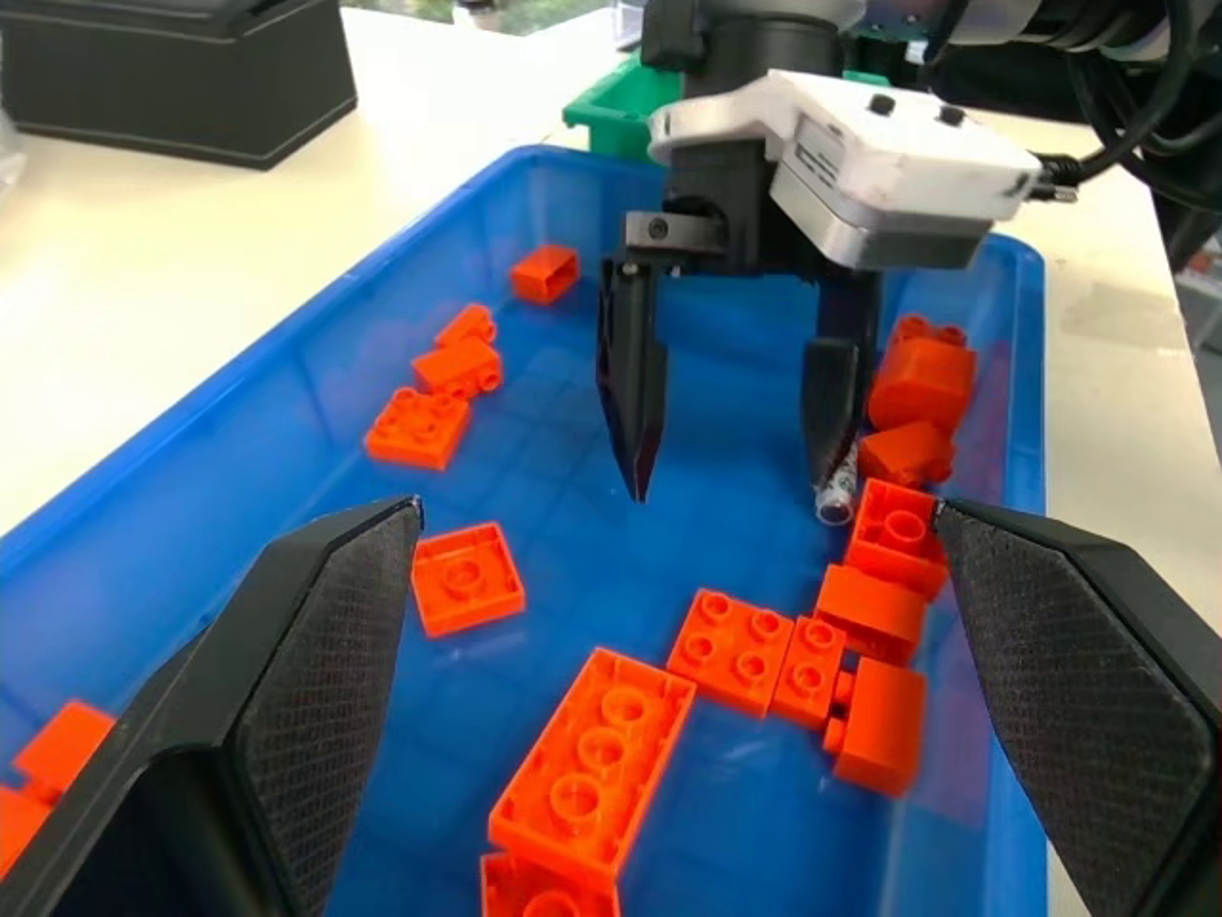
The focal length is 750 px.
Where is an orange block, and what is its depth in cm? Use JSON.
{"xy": [569, 810], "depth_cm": 17.0}
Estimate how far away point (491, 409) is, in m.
0.299
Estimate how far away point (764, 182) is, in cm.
19.7
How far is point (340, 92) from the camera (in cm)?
54.3
